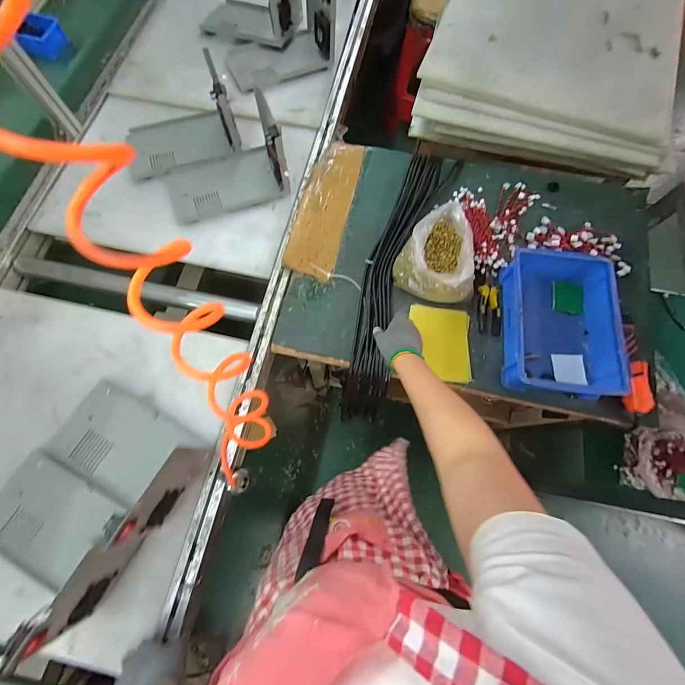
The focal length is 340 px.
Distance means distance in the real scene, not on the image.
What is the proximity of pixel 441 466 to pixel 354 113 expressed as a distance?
2.18 meters

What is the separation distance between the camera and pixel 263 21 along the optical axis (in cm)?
95.0

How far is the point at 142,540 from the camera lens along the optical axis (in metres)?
0.61

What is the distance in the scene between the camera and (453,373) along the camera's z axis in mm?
730

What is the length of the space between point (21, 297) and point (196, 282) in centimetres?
39.1

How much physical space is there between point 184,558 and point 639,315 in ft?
3.54

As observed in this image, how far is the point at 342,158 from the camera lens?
2.910ft

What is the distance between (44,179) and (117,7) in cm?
69.8

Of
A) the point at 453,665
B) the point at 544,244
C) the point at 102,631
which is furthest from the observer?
the point at 544,244

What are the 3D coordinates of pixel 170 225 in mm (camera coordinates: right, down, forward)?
(-420, -286, 831)

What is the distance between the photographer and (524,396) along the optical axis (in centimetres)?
69.9

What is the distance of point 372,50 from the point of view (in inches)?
72.11

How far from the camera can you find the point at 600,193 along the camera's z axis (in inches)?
34.12

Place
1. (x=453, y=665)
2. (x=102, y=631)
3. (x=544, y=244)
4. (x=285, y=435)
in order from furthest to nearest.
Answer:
(x=285, y=435) → (x=544, y=244) → (x=102, y=631) → (x=453, y=665)

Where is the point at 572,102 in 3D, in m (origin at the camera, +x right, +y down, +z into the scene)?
(0.581, -0.607, 0.861)

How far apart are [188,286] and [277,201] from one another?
0.40 meters

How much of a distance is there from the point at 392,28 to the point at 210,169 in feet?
5.21

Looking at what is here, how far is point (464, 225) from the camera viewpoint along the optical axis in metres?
0.67

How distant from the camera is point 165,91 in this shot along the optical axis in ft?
3.31

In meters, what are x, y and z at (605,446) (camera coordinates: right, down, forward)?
(0.798, 0.314, 1.031)

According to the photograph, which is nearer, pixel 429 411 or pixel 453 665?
pixel 453 665

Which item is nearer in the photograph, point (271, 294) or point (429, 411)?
point (429, 411)
